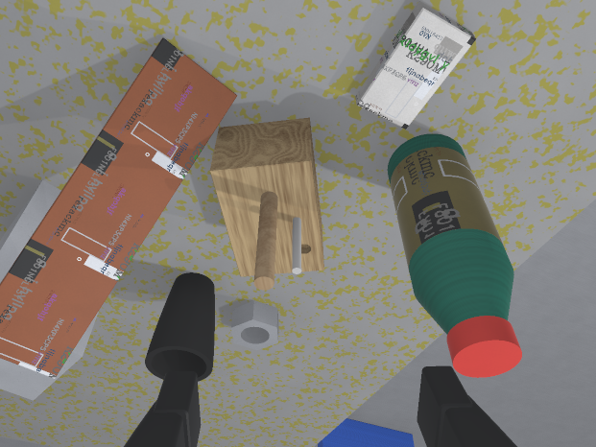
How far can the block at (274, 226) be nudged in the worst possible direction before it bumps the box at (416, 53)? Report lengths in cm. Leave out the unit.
3.0
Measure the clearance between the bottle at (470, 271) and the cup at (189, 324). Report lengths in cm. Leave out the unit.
15.9
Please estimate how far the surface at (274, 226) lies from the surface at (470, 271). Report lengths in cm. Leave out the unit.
10.1
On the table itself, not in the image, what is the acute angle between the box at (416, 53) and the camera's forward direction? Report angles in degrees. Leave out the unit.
28
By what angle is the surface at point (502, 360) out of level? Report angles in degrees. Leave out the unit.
0
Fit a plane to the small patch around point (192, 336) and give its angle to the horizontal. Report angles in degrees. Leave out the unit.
86
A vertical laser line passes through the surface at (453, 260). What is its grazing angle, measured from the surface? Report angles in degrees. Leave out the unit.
22
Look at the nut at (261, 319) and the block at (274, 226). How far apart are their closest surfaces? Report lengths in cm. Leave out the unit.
8.0
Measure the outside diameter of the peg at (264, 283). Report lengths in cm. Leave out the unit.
1.0
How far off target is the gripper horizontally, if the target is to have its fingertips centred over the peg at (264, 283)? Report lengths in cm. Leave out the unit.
5.1
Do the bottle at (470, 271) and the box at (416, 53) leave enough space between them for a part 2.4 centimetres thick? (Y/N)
N
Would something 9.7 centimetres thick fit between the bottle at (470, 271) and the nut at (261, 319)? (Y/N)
Y
